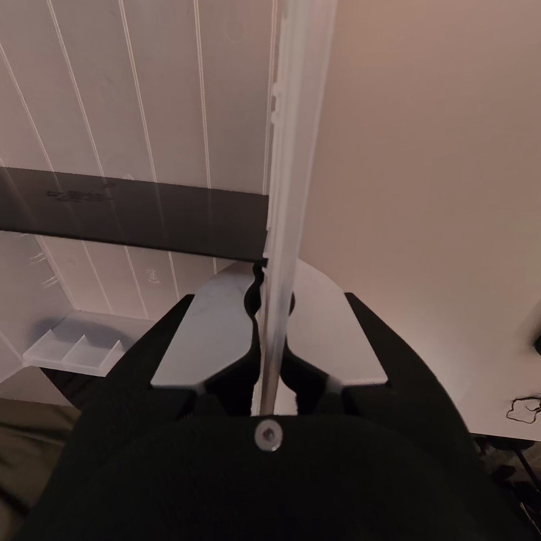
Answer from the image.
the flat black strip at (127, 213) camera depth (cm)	11.2
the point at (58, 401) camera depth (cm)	35.7
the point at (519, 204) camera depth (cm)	13.5
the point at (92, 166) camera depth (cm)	15.2
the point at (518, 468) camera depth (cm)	168.0
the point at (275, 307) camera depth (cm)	7.2
